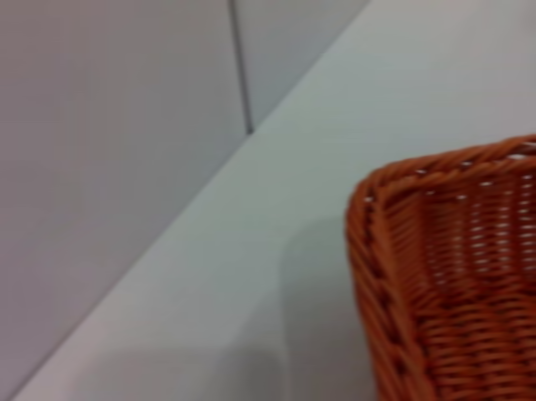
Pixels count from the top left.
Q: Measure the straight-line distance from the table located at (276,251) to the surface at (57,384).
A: roughly 0.145 m
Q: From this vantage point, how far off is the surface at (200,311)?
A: roughly 0.303 m
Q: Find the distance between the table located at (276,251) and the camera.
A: roughly 0.322 m
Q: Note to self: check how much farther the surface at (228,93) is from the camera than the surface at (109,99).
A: roughly 0.080 m
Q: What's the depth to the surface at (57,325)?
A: roughly 0.281 m
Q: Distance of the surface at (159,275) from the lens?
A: roughly 0.316 m
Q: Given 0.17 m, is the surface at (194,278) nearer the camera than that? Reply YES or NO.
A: NO
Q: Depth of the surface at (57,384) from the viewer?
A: roughly 0.282 m
